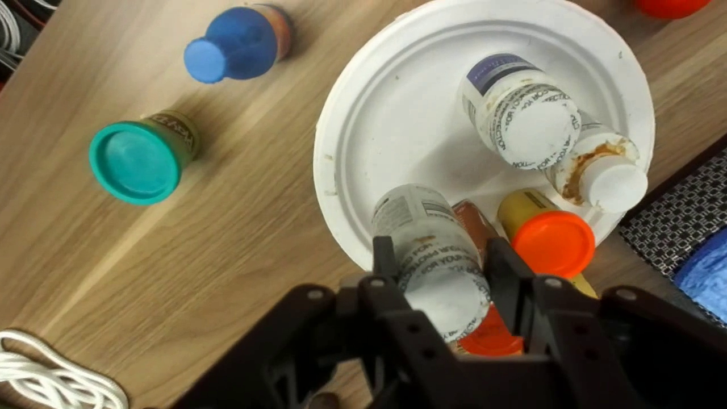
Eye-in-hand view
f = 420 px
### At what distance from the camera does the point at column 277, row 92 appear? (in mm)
275 mm or so.

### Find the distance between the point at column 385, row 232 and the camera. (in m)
0.192 m from the camera.

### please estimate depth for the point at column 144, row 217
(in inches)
12.7 in, roughly.

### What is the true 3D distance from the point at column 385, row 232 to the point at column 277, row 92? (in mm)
Around 138 mm.

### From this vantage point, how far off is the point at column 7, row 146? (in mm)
299 mm, roughly.

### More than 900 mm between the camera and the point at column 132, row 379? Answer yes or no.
no

